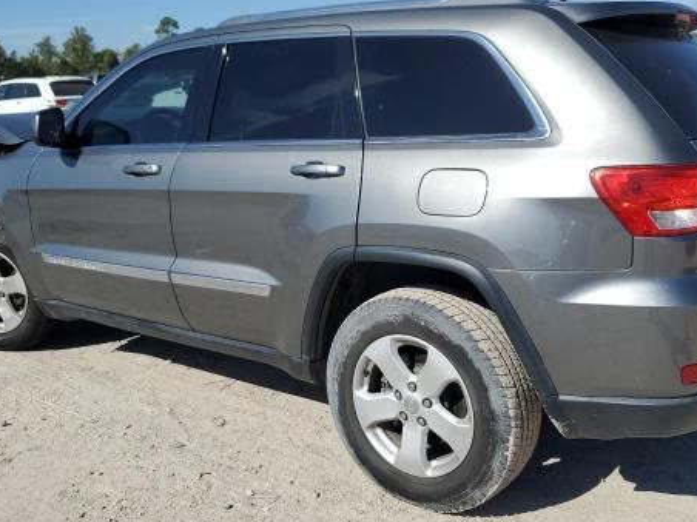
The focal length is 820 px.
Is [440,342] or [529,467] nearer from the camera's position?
[440,342]

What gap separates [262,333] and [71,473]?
3.16 ft

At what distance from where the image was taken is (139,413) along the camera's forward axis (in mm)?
4007

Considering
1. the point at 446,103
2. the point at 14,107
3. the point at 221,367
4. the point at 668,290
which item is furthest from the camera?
the point at 14,107

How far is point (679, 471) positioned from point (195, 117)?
257 centimetres

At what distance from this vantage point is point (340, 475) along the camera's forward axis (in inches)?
133

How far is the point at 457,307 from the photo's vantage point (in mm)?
2893

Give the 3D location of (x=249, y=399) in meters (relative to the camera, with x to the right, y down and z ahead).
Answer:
(-0.50, 0.69, 4.14)

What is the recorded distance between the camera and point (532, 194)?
2646mm

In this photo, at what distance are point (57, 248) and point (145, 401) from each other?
37.2 inches

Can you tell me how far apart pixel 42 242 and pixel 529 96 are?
9.29 feet

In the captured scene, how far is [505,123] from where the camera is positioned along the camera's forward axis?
2.81 metres

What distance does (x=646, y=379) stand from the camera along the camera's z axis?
8.50ft

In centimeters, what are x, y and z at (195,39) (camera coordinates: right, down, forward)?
(-72, -104, 386)

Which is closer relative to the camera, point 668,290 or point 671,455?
point 668,290

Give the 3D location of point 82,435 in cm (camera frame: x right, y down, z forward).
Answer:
(-121, 79, 378)

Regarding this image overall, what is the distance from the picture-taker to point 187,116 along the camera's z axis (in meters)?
3.79

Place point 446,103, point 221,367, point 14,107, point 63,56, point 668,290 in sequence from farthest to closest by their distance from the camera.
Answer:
point 63,56 → point 14,107 → point 221,367 → point 446,103 → point 668,290

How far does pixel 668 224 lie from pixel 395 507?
145 centimetres

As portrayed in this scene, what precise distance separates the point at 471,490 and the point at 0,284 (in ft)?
10.3

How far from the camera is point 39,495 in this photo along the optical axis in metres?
3.26

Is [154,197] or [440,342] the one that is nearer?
[440,342]

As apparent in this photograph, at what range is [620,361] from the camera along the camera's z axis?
8.52 ft
